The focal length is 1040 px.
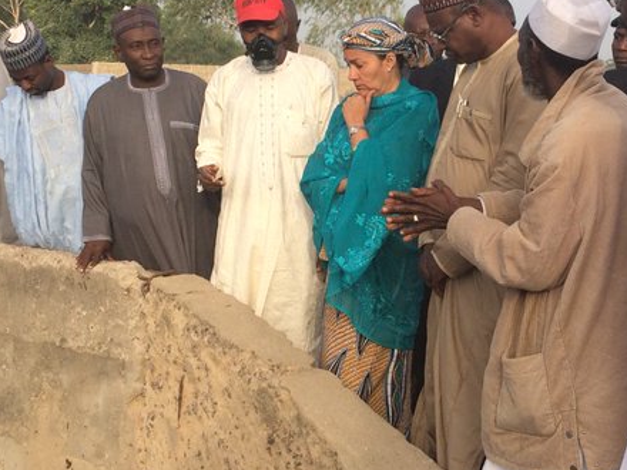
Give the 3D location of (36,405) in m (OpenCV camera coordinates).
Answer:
(-1.08, 0.66, 4.11)

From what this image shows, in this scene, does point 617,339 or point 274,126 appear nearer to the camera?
point 617,339

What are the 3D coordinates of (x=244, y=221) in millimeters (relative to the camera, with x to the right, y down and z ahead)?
(-266, -52, 4025)

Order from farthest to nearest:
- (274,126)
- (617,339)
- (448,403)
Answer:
(274,126), (448,403), (617,339)

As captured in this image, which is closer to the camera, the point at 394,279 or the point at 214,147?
the point at 394,279

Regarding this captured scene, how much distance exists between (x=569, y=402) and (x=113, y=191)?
2486mm

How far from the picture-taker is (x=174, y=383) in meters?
3.56

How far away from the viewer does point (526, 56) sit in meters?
2.59

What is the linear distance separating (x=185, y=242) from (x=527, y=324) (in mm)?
2136

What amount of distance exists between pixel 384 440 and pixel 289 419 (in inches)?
12.1

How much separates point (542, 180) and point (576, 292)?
0.27m

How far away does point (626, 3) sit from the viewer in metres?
2.11

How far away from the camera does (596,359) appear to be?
2.37 metres

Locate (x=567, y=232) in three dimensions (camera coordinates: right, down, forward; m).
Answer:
(0.58, 0.00, 2.35)

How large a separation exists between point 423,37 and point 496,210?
8.20ft

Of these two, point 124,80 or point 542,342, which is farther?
point 124,80

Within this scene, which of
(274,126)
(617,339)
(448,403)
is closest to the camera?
(617,339)

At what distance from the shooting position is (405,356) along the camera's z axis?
3.45m

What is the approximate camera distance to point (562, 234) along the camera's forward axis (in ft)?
7.68

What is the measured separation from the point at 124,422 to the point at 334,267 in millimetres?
985

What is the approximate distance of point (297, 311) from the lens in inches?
156

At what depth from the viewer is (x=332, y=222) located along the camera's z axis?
11.5 feet

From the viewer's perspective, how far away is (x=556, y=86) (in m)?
2.56
